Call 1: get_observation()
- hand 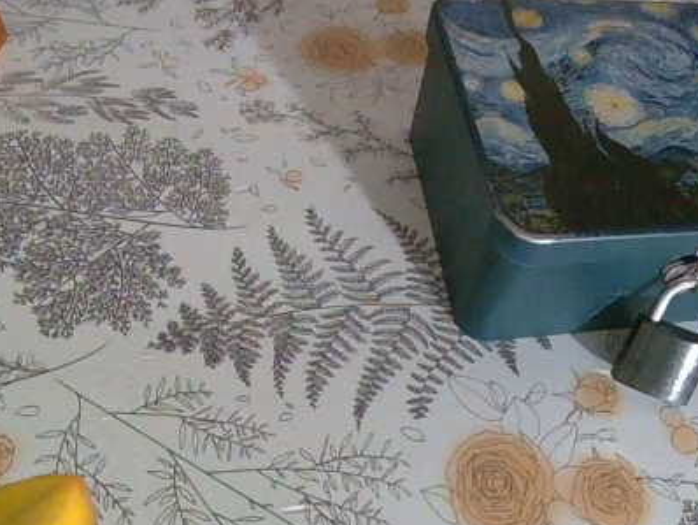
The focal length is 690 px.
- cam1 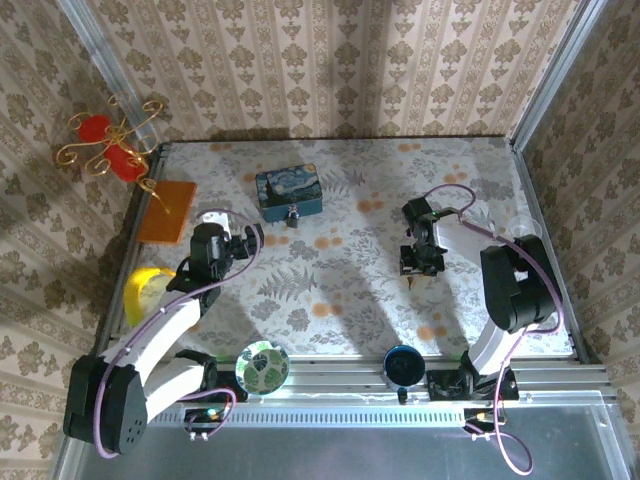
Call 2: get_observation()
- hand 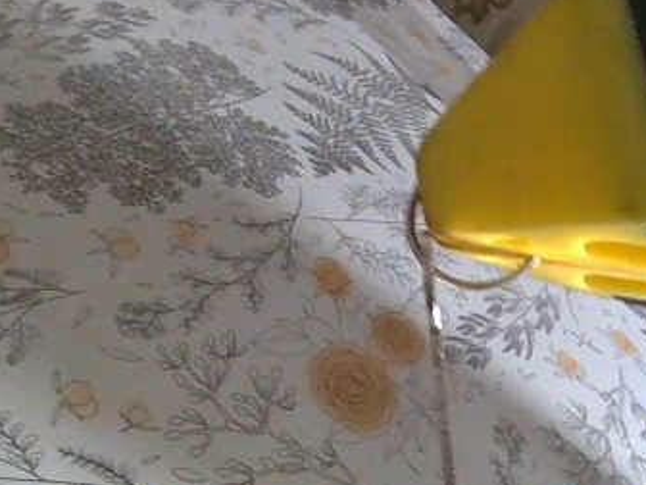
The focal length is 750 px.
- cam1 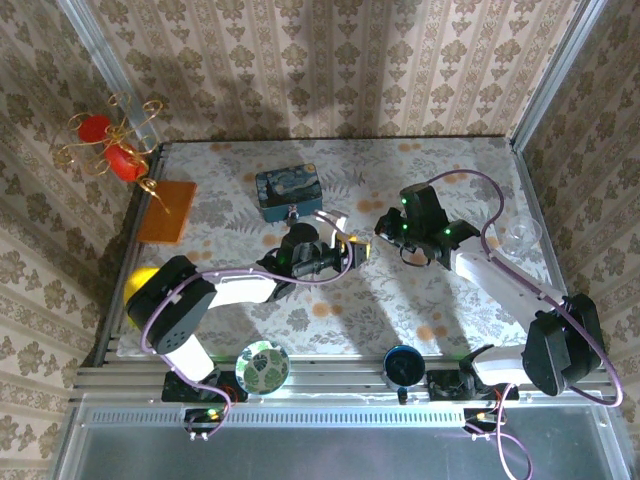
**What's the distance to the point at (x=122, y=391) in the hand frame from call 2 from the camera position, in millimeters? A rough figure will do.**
about 247 mm

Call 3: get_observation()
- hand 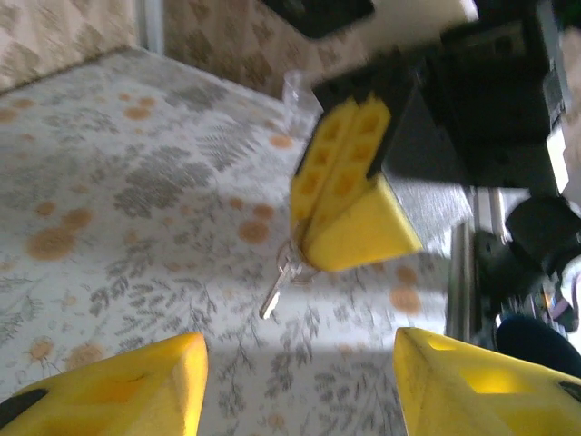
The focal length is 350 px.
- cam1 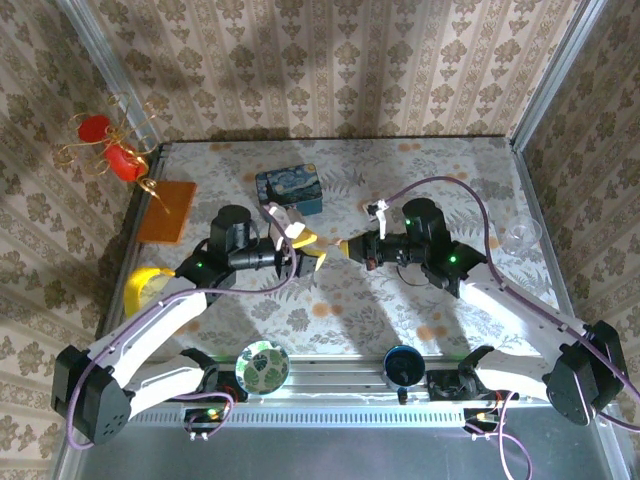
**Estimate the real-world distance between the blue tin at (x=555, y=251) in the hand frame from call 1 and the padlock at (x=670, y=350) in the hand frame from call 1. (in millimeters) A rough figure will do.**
about 75 mm

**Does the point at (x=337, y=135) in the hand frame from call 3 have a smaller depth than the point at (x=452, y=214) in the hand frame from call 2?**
no

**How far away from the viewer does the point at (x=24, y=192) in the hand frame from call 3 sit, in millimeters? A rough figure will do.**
about 414 mm

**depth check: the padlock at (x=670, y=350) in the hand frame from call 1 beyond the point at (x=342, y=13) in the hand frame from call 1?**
no

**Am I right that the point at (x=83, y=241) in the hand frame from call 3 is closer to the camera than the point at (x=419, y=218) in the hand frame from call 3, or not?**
no

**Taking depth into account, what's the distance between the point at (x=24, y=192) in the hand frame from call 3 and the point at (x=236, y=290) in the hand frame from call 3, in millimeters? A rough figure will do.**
about 281 mm

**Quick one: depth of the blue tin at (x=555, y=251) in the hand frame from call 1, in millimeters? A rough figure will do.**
about 219 mm

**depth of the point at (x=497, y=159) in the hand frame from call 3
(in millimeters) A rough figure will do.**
about 139 mm

